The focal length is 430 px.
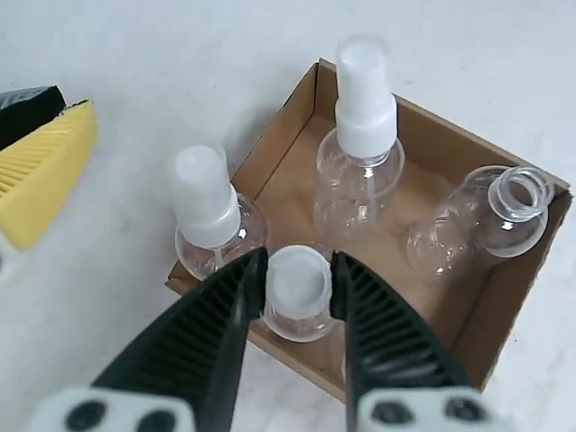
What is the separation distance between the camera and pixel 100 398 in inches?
3.07

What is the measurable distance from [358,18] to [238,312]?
0.29m

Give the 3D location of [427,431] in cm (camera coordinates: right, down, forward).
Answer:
(2.3, 3.6, 7.2)

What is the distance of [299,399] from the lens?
9.71 inches

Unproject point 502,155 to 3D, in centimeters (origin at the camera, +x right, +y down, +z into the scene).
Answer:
(11.7, -3.3, 23.4)

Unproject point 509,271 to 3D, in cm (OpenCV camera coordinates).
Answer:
(12.7, 3.1, 24.4)

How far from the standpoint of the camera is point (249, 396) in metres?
0.25

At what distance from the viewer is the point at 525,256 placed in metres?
0.24

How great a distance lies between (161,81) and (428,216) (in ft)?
0.68

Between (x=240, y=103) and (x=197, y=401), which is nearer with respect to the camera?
(x=197, y=401)

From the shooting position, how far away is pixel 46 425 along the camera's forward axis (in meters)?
0.07

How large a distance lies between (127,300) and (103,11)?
0.725 ft

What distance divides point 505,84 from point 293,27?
0.533 ft

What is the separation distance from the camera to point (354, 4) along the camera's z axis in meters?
0.34

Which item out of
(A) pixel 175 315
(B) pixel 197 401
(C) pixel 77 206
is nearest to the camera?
(B) pixel 197 401

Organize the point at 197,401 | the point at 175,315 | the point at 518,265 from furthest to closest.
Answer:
the point at 518,265, the point at 175,315, the point at 197,401

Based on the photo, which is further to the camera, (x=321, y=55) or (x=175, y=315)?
(x=321, y=55)

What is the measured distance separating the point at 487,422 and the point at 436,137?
209 mm

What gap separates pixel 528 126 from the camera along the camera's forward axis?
0.30 meters

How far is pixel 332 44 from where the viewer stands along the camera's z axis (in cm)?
32.8

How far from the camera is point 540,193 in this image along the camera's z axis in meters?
0.17

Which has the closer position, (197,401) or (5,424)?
(197,401)

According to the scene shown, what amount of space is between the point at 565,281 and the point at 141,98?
305 millimetres
